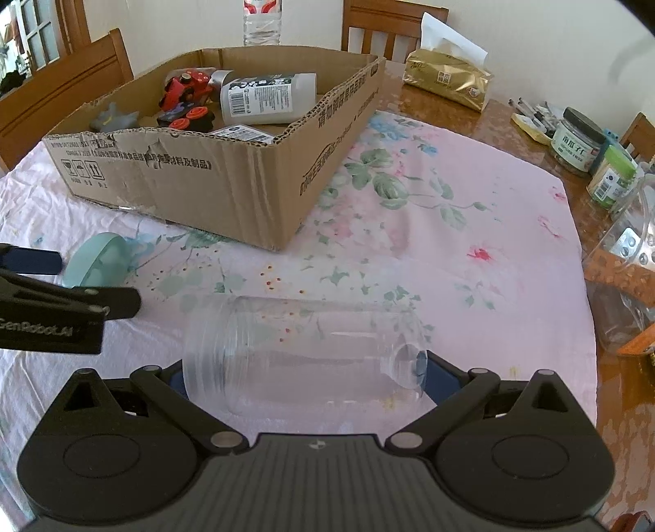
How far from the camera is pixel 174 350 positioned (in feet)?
0.500

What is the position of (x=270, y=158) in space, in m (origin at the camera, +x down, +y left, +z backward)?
(-0.055, 0.021, -0.129)

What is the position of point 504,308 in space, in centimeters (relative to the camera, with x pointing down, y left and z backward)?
(1.8, -12.1, -17.0)

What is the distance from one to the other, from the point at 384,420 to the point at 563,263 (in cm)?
20.2

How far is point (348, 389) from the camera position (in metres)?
0.121

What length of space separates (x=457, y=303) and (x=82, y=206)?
32.2 cm

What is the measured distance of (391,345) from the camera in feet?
0.407

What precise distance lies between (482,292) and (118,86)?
776mm

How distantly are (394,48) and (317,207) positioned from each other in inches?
43.62

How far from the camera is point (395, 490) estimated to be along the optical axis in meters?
0.041

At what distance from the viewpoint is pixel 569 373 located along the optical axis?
14.2 centimetres

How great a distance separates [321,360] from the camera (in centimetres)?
12.0

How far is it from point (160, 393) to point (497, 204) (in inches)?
10.74

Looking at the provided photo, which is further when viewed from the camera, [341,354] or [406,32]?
[406,32]

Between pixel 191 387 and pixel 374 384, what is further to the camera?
pixel 374 384

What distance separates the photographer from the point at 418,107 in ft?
1.111

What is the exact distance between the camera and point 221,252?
189 mm

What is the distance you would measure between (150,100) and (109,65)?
42.1cm

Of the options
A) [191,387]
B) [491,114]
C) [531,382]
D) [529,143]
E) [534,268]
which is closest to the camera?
[531,382]

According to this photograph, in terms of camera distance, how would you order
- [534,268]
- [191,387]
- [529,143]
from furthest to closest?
[529,143] > [534,268] > [191,387]

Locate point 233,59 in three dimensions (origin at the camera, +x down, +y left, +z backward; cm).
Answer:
(-28.6, 10.8, -30.8)

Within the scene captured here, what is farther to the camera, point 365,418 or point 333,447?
point 365,418

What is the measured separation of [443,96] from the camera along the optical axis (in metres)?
0.371
